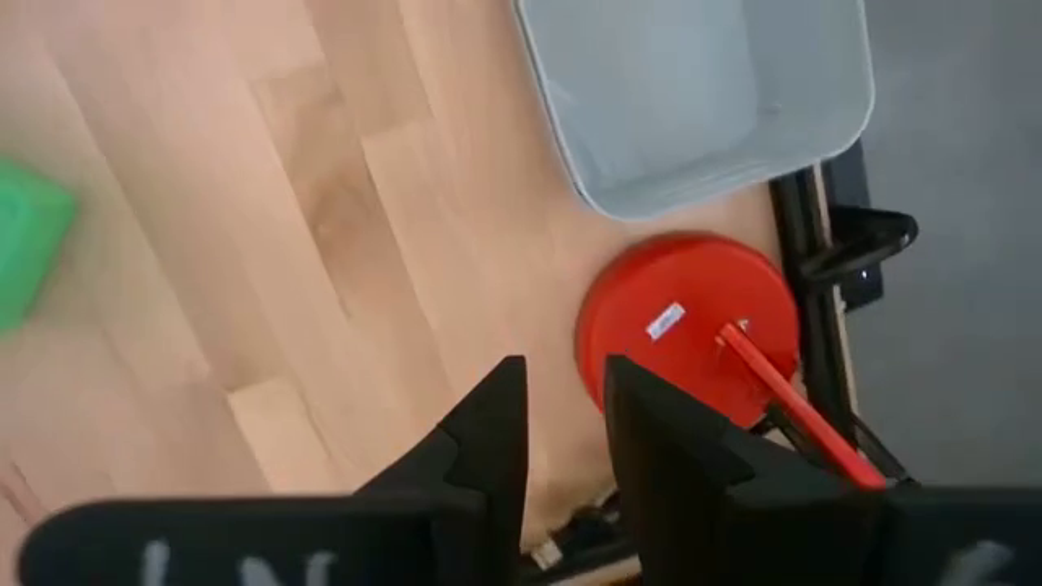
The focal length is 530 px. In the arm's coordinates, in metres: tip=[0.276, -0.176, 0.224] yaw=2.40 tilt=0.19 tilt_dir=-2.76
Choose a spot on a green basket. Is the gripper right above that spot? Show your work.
Green basket: pixel (38, 204)
Where the gripper would land: (503, 249)
Gap right in the image ≈ -0.253 m
Gap up in the image ≈ 0.031 m
Image right, in the arm's axes = (cos(yaw), sin(yaw)) = (cos(2.40), sin(2.40)) = (-0.737, 0.675)
Image up, in the arm's axes = (-sin(yaw), cos(yaw)) = (-0.675, -0.737)
Move = gap right × image right + gap up × image up = -0.253 × (-0.737, 0.675) + 0.031 × (-0.675, -0.737) = (0.166, -0.194) m
Target = tip + move = (0.276, -0.176) + (0.166, -0.194) = (0.442, -0.370) m
Distance to move = √(0.166² + (-0.194)²) = 0.255 m
Lined up (within 0.02 m)? 0.255 ≥ 0.02, so no
